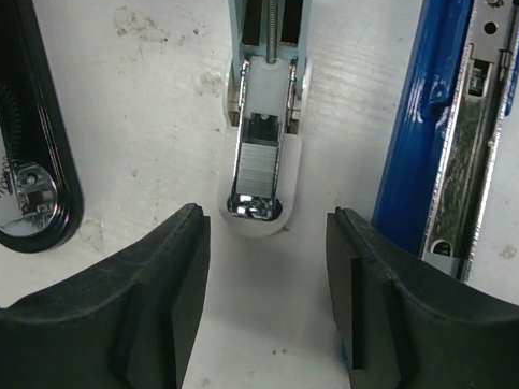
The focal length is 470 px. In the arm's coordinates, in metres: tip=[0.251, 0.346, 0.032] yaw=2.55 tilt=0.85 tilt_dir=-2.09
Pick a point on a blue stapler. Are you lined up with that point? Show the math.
Blue stapler: at (477, 10)
Spot straight below the gripper: (268, 211)
Offset right in the image: about 0.065 m
Offset up in the image: about 0.063 m
Image right, in the arm's axes = (cos(yaw), sin(yaw)) = (cos(2.55), sin(2.55)) = (-0.830, 0.558)
Image up, in the arm's axes = (-sin(yaw), cos(yaw)) = (-0.558, -0.830)
Move = offset right * image right + offset up * image up = 0.065 * (-0.830, 0.558) + 0.063 * (-0.558, -0.830) = (-0.089, -0.016) m
Goal = tip + move = (0.251, 0.346) + (-0.089, -0.016) = (0.162, 0.330) m
Distance to move = sqrt((-0.089)^2 + (-0.016)^2) = 0.090 m
Lined up (within 0.02 m)? 0.090 >= 0.02, so no
